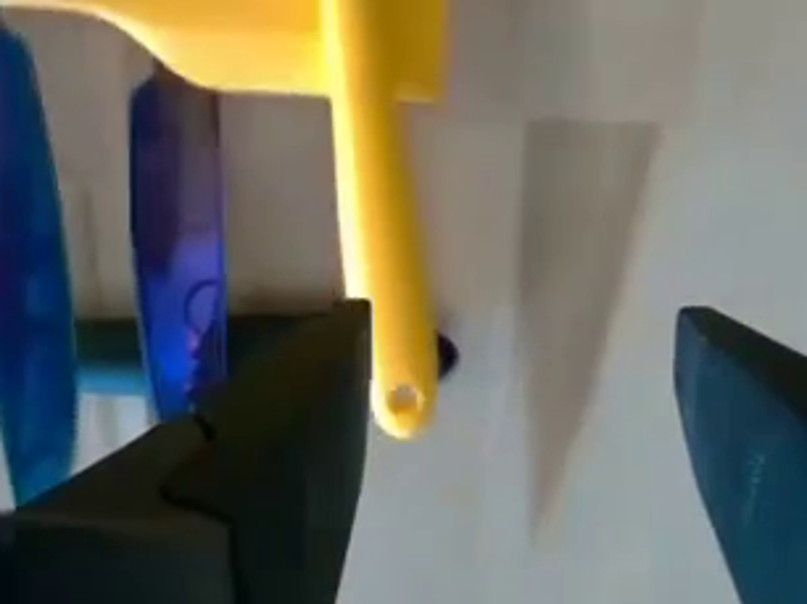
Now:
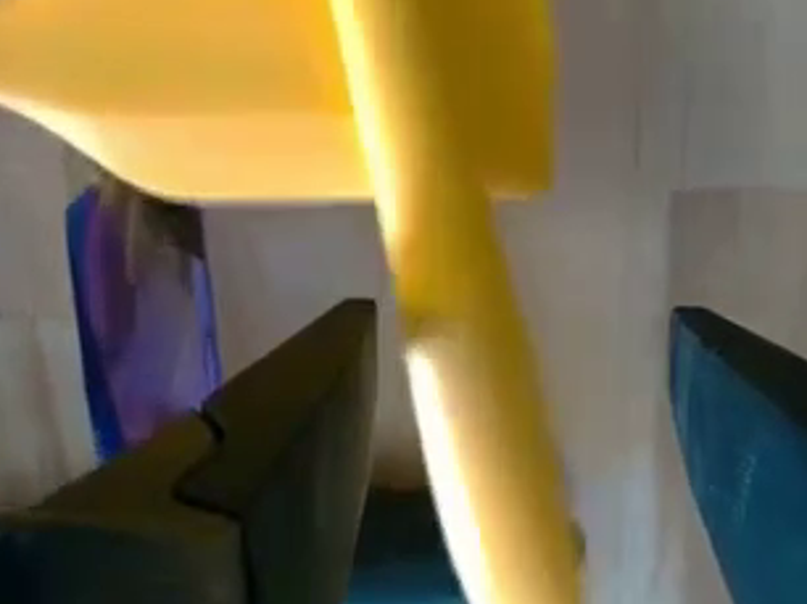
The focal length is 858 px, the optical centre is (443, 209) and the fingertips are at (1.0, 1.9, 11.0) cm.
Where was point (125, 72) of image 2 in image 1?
[187, 4]
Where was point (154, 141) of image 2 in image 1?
[200, 51]
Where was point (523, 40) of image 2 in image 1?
[430, 3]
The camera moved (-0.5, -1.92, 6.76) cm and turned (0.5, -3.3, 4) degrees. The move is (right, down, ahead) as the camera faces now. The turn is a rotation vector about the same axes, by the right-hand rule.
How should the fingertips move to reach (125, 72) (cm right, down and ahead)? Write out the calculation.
Same point in image 1: (187, 4)
Lens distortion: small
Corrected for the turn = (187, 4) rotated by (-0.5, 3.3, -4) degrees = (227, 31)
Disparity in x = 227 - 125 = 102 px
Pixels from centre = 227 - 443 = -216 px
Depth = (focal length * move right - pixels from centre * move ahead) / disparity = (858 * (-0.5) - (-216) * 6.76) / 102 = (-429 - (-1460.16)) / 102 = 1031.16 / 102 = 10.1 cm
Right of the camera = (x - centre x) * depth / focal length = (125 - 443) * 10.1 / 858 = -3.7 cm
Down from the camera = (y - centre y) * depth / focal length = (72 - 209) * 10.1 / 858 = -1.6 cm
Offset = (right, down, depth) - fingertips = (-3.7, -1.6, 10.1) - (1.0, 1.9, 11.0) = (-4.7, -3.5, -0.9) cm
If I closed now, would that point be between the fingertips? no
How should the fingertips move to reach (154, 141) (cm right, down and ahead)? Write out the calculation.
Same point in image 1: (200, 51)
Lens distortion: small
Corrected for the turn = (200, 51) rotated by (-0.5, 3.3, -4) degrees = (243, 76)
Disparity in x = 243 - 154 = 89 px
Pixels from centre = 243 - 443 = -200 px
Depth = (focal length * move right - pixels from centre * move ahead) / disparity = (858 * (-0.5) - (-200) * 6.76) / 89 = (-429 - (-1352)) / 89 = 923 / 89 = 10.4 cm
Right of the camera = (x - centre x) * depth / focal length = (154 - 443) * 10.4 / 858 = -3.5 cm
Down from the camera = (y - centre y) * depth / focal length = (141 - 209) * 10.4 / 858 = -0.8 cm
Offset = (right, down, depth) - fingertips = (-3.5, -0.8, 10.4) - (1.0, 1.9, 11.0) = (-4.5, -2.7, -0.6) cm
If I closed now, would that point be between the fingertips? no
